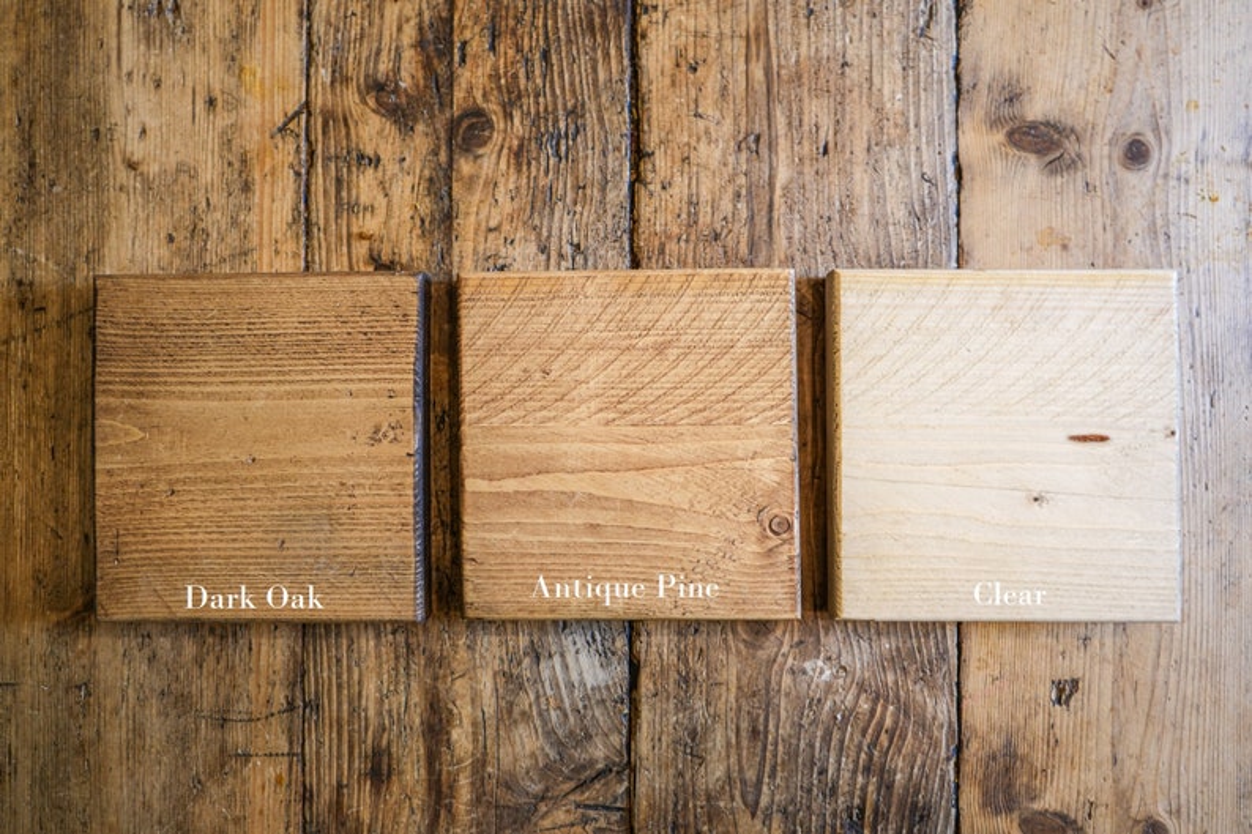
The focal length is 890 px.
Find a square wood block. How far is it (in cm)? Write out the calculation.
Location: (1005, 445)
Opposite edges: (885, 271), (1125, 618)
Size in the image = √((1125 − 885)² + (618 − 271)²) = 422 px
Actual size ≈ 18.0 cm
Depth = focal length × actual size / size in the image = 890 × 18.0 / 422 = 38.0 cm
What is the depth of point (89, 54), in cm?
41.5
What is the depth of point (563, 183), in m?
0.405
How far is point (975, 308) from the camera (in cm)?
38.1
